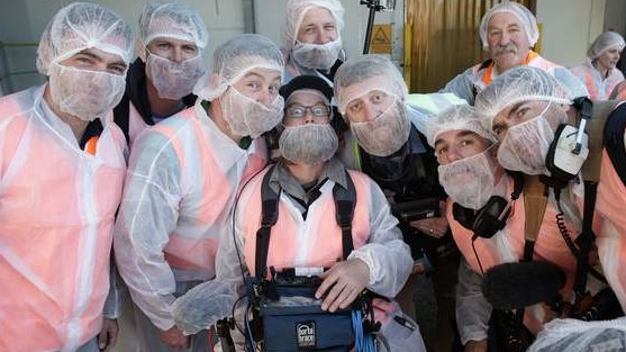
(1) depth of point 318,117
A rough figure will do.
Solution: 58 inches
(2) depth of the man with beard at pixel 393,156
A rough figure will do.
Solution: 63 inches
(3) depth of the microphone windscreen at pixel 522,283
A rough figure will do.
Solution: 50 inches
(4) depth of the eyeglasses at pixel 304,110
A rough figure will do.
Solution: 58 inches
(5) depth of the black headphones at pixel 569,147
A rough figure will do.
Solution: 46 inches
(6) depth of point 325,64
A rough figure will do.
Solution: 78 inches
